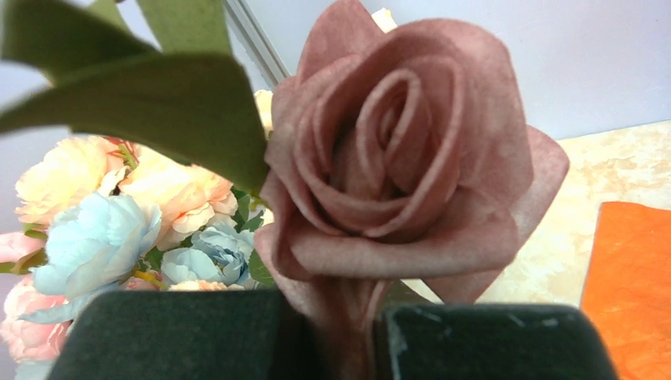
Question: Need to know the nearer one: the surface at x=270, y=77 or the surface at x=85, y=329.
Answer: The surface at x=85, y=329

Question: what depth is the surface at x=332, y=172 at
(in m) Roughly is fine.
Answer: 0.07 m

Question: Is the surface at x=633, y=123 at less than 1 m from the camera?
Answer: Yep

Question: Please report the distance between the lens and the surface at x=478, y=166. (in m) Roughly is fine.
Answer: 0.07 m

